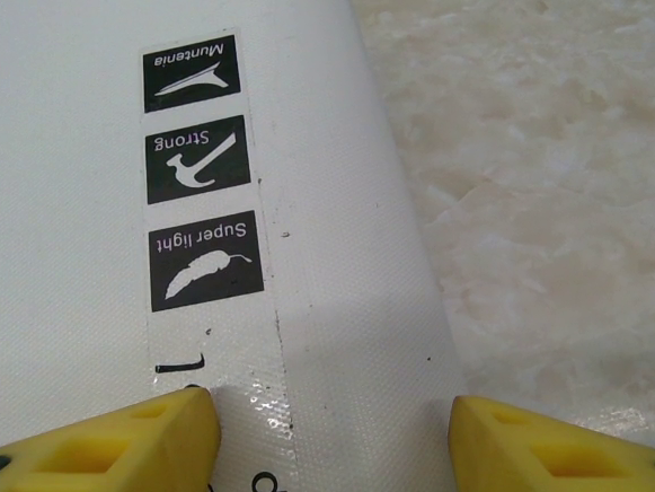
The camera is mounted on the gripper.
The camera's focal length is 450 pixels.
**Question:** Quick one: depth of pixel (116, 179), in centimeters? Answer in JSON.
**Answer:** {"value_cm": 13.2}

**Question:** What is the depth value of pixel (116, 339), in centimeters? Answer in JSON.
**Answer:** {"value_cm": 11.3}

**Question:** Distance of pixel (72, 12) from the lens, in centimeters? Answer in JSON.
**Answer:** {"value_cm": 16.4}

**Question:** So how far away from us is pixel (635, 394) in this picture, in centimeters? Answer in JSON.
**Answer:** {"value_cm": 27.5}

